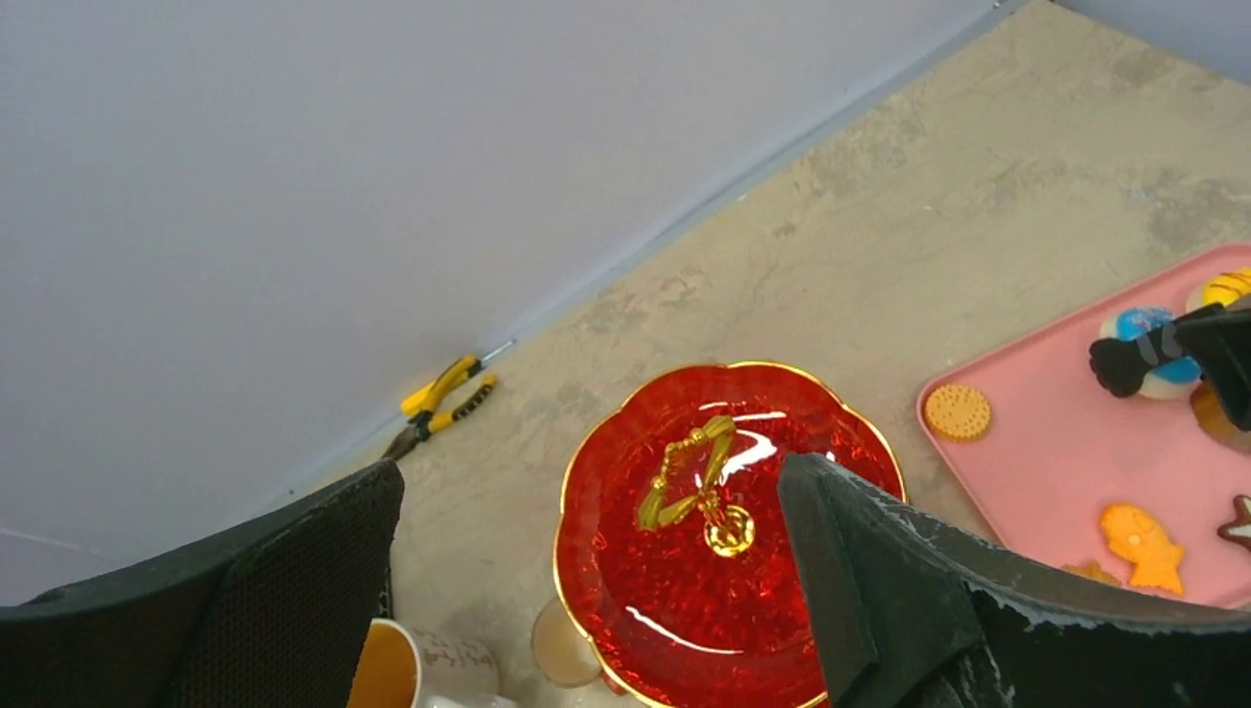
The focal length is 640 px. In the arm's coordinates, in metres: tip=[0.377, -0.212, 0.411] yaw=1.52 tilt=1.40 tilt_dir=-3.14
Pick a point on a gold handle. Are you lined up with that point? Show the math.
Gold handle: pixel (728, 519)
Going straight down, the gripper lands at: (721, 603)
Gap right in the image ≈ 0.005 m
Gap up in the image ≈ 0.036 m
Image right, in the arm's axes = (cos(yaw), sin(yaw)) = (cos(1.52), sin(1.52)) = (0.051, 0.999)
Image up, in the arm's axes = (-sin(yaw), cos(yaw)) = (-0.999, 0.051)
Move = gap right × image right + gap up × image up = 0.005 × (0.051, 0.999) + 0.036 × (-0.999, 0.051) = (-0.036, 0.007) m
Target = tip + move = (0.377, -0.212) + (-0.036, 0.007) = (0.341, -0.205) m
Distance to move = √((-0.036)² + 0.007²) = 0.037 m
Lined up (within 0.02 m)? 0.037 ≥ 0.02, so no
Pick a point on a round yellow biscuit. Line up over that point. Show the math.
Round yellow biscuit: pixel (958, 406)
Going straight down, the gripper lands at: (721, 603)
Gap right in the image ≈ 0.166 m
Gap up in the image ≈ 0.180 m
Image right, in the arm's axes = (cos(yaw), sin(yaw)) = (cos(1.52), sin(1.52)) = (0.051, 0.999)
Image up, in the arm's axes = (-sin(yaw), cos(yaw)) = (-0.999, 0.051)
Move = gap right × image right + gap up × image up = 0.166 × (0.051, 0.999) + 0.180 × (-0.999, 0.051) = (-0.171, 0.175) m
Target = tip + move = (0.377, -0.212) + (-0.171, 0.175) = (0.206, -0.037) m
Distance to move = √((-0.171)² + 0.175²) = 0.245 m
Lined up before moving (within 0.02 m)? 0.245 ≥ 0.02, so no
